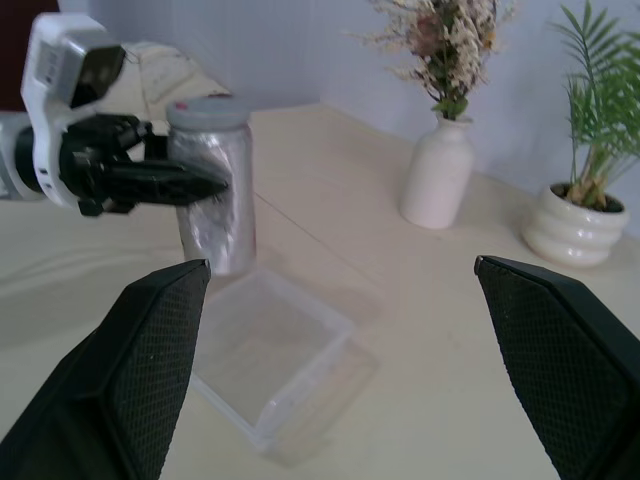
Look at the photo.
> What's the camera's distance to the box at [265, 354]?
0.307 metres
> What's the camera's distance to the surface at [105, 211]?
0.270 metres
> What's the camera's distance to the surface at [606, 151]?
0.434 metres
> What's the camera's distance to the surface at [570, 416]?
0.067 metres
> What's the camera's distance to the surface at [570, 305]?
0.069 metres
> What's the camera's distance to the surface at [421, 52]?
0.398 metres
